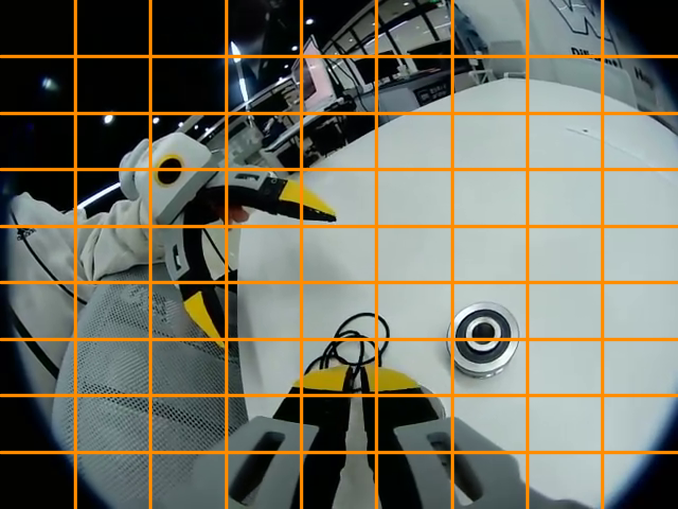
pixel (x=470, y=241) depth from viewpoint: 0.165 m
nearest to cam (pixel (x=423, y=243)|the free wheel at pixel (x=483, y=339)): the free wheel at pixel (x=483, y=339)
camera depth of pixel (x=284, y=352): 0.181 m
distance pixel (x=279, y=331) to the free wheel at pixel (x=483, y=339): 0.175 m
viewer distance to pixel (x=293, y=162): 3.331 m
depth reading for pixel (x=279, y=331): 0.202 m
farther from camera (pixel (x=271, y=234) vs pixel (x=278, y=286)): pixel (x=271, y=234)
